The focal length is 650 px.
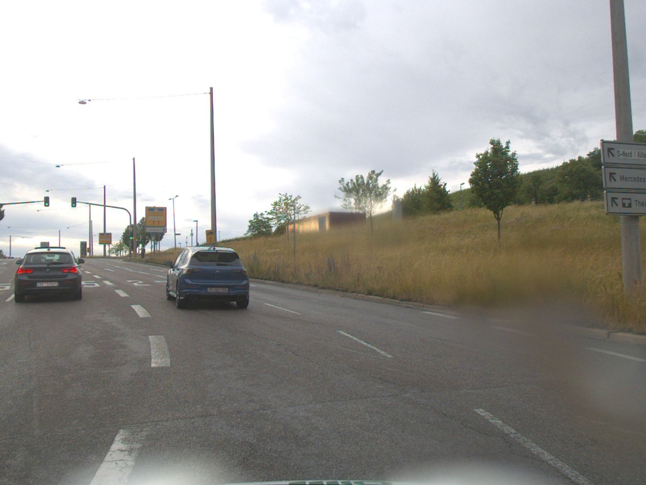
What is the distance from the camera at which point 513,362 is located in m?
8.74

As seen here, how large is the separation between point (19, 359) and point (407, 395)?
557cm

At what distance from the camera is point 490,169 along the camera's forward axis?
109ft

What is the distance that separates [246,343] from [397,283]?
10.9m

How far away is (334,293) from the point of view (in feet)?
73.6

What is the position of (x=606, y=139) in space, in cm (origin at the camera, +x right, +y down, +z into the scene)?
(605, -209, 1407)

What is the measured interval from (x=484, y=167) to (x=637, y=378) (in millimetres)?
26727

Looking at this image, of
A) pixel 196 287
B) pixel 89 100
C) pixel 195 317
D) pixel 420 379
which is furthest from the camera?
pixel 89 100

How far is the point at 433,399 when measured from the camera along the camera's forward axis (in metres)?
6.39

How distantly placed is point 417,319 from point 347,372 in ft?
21.9

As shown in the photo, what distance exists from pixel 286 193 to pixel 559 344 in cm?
4553

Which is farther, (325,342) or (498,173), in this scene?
(498,173)

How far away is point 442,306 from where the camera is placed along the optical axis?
16822 mm

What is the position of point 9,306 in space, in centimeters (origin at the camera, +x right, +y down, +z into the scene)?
(-823, 159, 1693)

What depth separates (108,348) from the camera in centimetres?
973

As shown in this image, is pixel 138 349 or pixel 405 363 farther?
pixel 138 349

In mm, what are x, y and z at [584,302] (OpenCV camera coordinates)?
(5316, 1159, 13429)

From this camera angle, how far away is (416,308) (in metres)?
17.2

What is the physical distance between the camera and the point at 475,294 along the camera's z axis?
16.7m

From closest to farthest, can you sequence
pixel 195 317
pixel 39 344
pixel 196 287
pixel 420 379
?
pixel 420 379 < pixel 39 344 < pixel 195 317 < pixel 196 287

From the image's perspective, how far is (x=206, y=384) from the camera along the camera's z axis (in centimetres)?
713

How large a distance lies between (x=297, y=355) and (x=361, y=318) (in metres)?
5.27

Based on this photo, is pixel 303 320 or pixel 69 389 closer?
pixel 69 389
